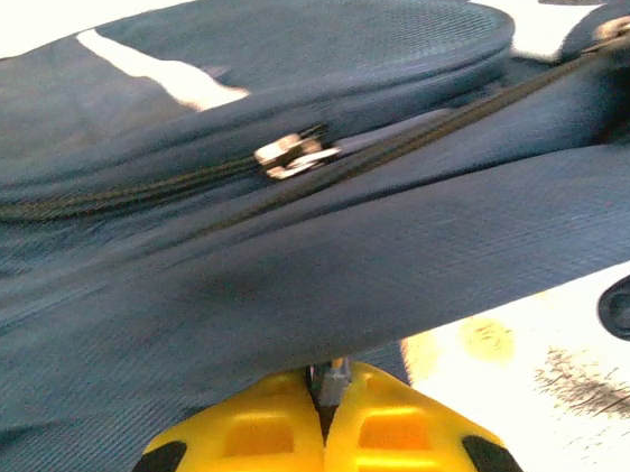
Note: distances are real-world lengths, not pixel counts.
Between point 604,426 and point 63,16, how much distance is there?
0.463m

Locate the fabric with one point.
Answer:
(289, 262)

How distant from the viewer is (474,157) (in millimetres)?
91

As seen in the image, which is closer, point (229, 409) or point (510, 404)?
point (229, 409)

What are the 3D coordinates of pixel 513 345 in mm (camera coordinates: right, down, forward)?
(95, 52, 208)

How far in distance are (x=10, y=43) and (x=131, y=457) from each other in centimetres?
36.6

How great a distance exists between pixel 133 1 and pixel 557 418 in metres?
0.429

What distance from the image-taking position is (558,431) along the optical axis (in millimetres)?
187

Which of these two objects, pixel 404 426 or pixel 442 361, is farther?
pixel 442 361

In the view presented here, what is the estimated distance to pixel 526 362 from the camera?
0.203m

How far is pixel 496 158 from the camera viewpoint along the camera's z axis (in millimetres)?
91

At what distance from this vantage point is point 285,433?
0.227 feet

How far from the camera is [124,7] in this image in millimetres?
369

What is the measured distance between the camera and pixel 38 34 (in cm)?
34.6

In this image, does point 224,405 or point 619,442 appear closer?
point 224,405

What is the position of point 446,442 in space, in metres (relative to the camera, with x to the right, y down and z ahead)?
(0.019, 0.030, 0.063)

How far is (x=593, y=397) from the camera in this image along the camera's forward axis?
0.195 m

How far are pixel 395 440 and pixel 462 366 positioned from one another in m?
0.146
